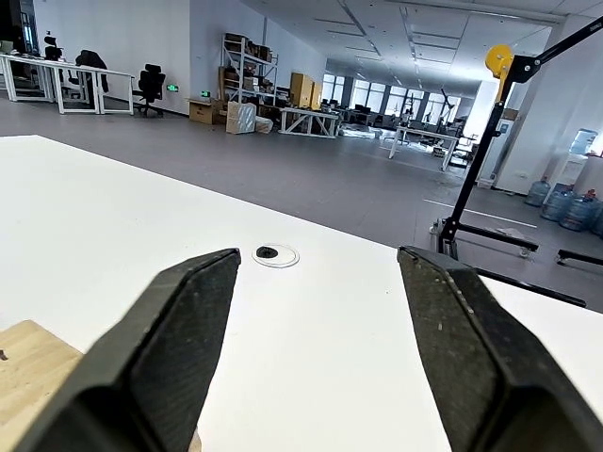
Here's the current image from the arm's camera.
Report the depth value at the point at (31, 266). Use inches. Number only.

11.0

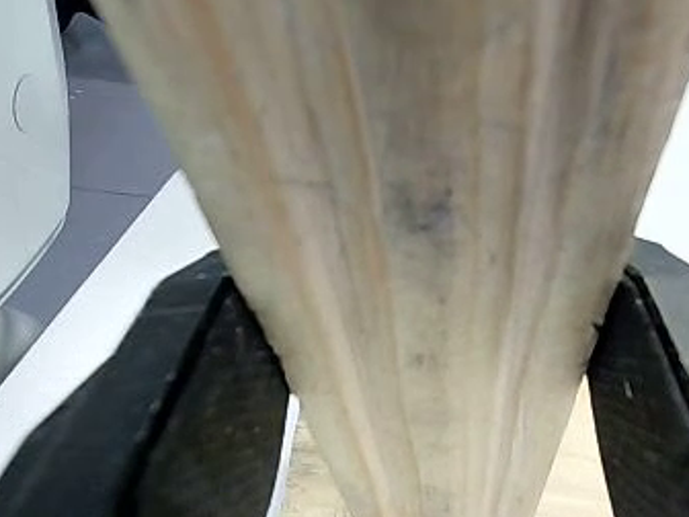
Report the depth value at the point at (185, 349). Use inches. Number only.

2.6

